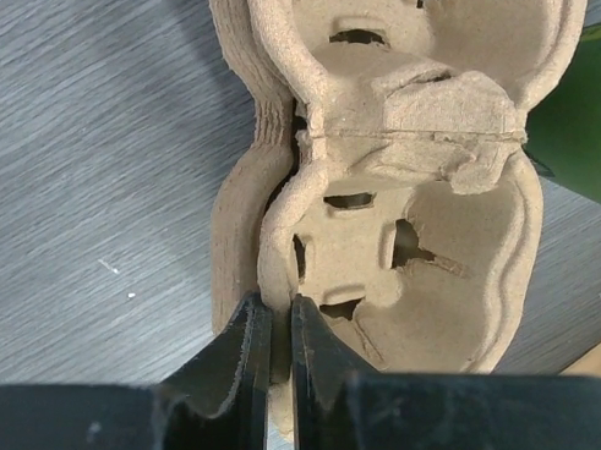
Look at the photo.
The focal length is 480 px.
How far into the scene is pixel <437, 76>, counting from the camera? -> 129 millimeters
the depth at pixel <548, 23>? -> 138 millimeters
Report the depth value at pixel <170, 275>. -> 230 millimeters
Compare pixel <242, 16> with pixel <178, 18>: which one is closer to the camera? -> pixel <242, 16>
Is pixel <544, 102> in excess of 370 millimeters from the lens? True or false? -> false
Can you estimate how far pixel <437, 76> is from pixel <544, 102>? -> 86 millimeters
Distance between pixel <206, 336> and pixel <178, 18> please -> 149 millimeters
Pixel <206, 336> — depth? -> 243 millimeters
